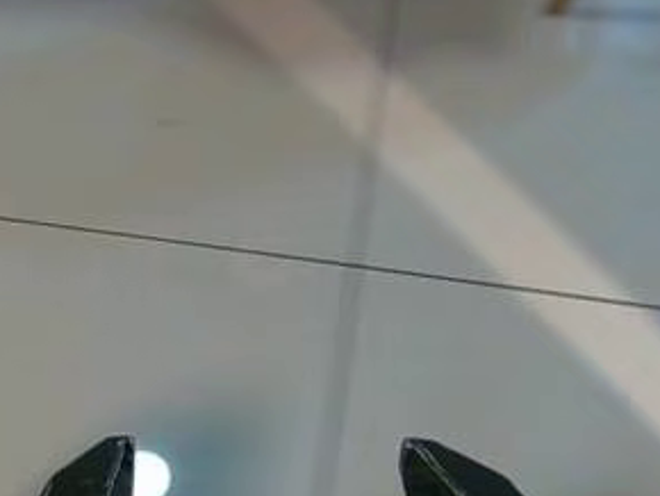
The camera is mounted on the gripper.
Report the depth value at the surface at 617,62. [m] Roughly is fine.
Approximately 1.14 metres.
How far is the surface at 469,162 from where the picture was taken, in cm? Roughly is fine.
About 104 centimetres.
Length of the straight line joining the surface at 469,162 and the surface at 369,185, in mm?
roughly 112 millimetres
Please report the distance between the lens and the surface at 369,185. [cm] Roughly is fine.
102 centimetres or so.
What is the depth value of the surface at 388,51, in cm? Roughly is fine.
It's 114 centimetres away.
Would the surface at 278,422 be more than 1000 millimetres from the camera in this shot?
No
